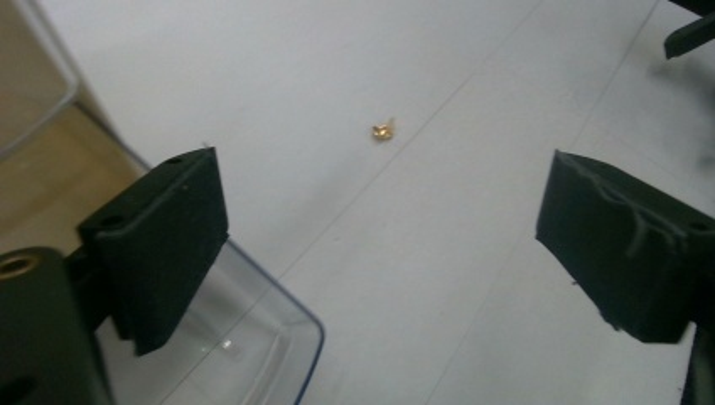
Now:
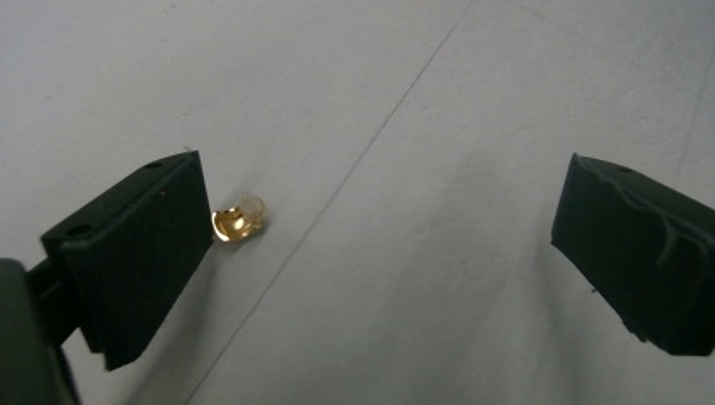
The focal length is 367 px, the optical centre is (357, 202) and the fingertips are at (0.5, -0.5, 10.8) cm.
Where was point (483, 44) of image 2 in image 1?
[488, 87]
